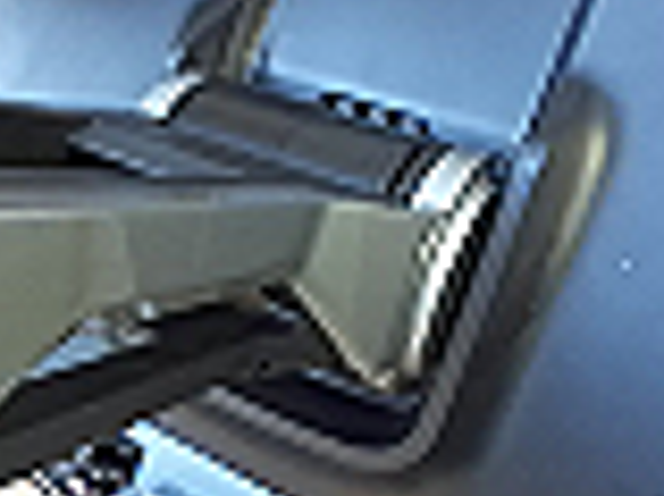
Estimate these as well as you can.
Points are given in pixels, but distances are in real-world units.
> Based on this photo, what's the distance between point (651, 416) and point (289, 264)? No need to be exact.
about 220 mm
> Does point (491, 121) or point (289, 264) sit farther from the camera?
point (491, 121)
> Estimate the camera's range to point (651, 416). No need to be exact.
about 388 mm
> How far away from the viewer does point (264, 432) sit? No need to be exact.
about 439 mm
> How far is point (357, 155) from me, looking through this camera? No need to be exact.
about 361 mm
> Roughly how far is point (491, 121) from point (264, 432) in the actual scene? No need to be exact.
about 217 mm
